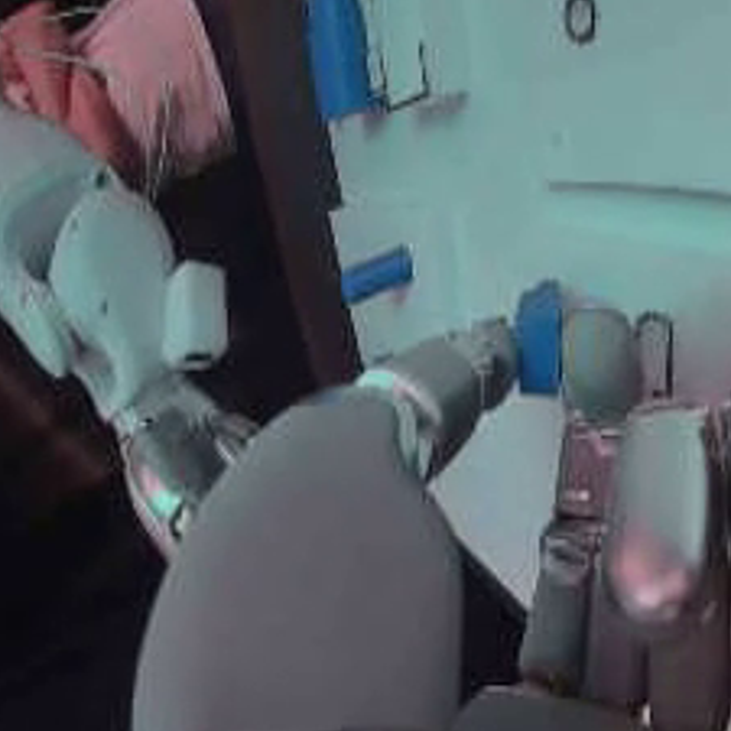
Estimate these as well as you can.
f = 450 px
I'd like the distance from the camera to point column 677, row 320.
[A] 2.1 in [B] 4.1 in
-> B
I want the one farther from the camera, point column 576, row 43 or point column 475, row 518.
[A] point column 475, row 518 [B] point column 576, row 43
-> A
Depth of point column 427, row 89 from the viewer?
[A] 10.2 in [B] 6.4 in
-> B
